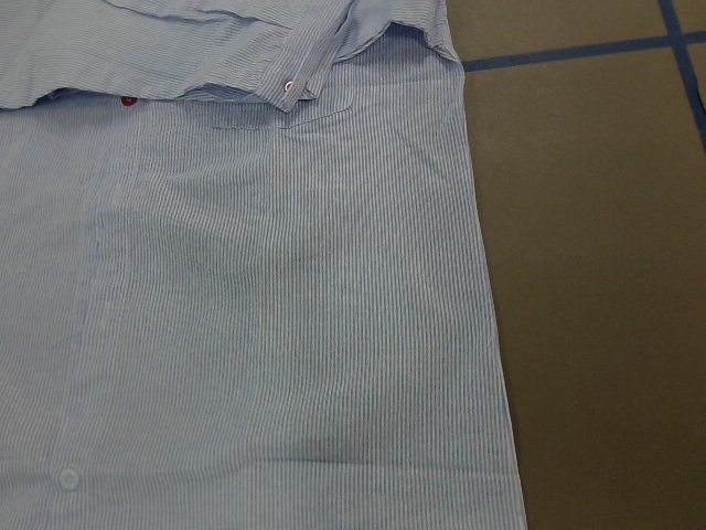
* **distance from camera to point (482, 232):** 0.343 m.
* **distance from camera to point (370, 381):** 0.317 m.
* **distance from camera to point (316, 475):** 0.304 m.
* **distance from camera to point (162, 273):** 0.361 m.
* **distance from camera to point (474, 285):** 0.330 m.
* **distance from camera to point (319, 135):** 0.383 m.
